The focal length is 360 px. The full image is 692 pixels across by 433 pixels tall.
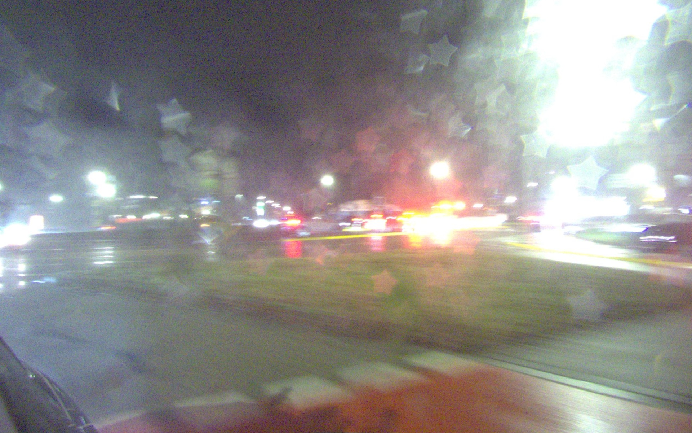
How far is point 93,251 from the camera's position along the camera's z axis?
16805 millimetres

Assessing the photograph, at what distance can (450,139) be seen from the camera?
13.2 meters

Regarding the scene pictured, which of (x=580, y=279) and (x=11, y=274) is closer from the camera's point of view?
(x=580, y=279)

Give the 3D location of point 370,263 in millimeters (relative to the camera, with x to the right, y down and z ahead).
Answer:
(783, 1217, 9415)

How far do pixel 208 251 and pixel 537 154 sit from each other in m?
13.5

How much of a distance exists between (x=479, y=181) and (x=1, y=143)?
48559mm

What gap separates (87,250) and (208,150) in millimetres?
12600

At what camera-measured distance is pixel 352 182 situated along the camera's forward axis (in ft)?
158

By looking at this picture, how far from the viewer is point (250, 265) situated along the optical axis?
9.39 meters

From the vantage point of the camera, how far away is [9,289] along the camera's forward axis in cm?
792

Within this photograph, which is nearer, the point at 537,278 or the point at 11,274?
the point at 537,278

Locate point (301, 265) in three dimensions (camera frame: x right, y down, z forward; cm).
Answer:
(-103, 127, 942)

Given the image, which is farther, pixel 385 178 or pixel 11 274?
pixel 385 178

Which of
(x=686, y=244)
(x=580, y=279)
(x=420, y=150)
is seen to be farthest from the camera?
(x=420, y=150)

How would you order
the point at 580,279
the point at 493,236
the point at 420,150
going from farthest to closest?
the point at 493,236 → the point at 420,150 → the point at 580,279

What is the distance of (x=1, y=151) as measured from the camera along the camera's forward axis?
31.8m

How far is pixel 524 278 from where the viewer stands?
6.72m

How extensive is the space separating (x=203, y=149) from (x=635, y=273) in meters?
9.39

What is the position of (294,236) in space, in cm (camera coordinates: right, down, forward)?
(-267, 119, 2084)

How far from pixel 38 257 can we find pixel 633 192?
40630mm

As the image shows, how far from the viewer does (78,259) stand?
1331 cm

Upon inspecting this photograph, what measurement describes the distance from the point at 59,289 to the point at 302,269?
5.25 m

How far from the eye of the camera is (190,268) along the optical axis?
8.89 meters
